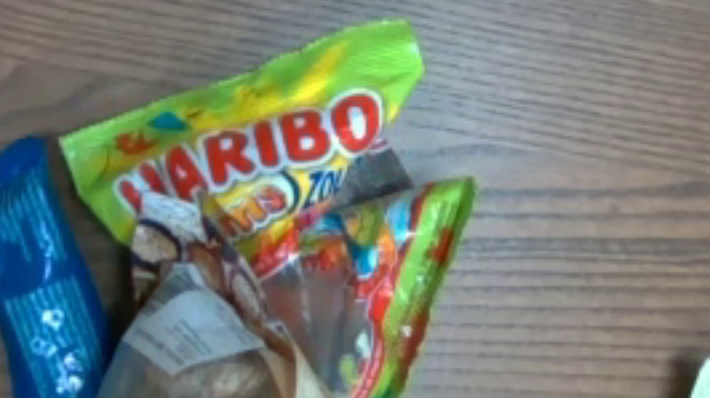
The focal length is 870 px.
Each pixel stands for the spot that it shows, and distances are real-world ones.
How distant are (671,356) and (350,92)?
0.191m

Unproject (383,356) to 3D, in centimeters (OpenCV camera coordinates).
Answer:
(1.0, 6.0, 32.9)

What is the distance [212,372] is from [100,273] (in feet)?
0.315

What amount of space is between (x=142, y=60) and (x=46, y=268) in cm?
9.8

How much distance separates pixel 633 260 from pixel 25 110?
0.266m

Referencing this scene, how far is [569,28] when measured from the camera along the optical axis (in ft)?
1.247

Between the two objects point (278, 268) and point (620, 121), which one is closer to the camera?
point (278, 268)

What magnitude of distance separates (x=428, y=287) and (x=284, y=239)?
0.058 metres

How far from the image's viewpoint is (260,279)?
303 mm

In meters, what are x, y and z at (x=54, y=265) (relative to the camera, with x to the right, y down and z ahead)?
(-0.107, 0.024, 0.306)

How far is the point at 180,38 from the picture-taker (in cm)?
35.7

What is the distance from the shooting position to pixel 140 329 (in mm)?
284

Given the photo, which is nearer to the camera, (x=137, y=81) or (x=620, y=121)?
(x=137, y=81)

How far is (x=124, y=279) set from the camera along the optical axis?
0.343 metres

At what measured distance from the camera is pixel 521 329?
1.239 ft

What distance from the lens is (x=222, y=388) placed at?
0.269 metres

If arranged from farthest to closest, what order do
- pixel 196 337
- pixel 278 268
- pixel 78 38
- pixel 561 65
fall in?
pixel 561 65 > pixel 78 38 > pixel 278 268 > pixel 196 337

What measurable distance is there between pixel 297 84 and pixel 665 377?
0.691ft

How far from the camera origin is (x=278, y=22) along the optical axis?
0.362 m

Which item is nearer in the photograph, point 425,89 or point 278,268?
point 278,268

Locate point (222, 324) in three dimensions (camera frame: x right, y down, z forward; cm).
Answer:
(-4.4, 4.1, 28.3)

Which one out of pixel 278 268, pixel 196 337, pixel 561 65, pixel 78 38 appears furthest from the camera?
pixel 561 65

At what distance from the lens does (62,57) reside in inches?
13.78
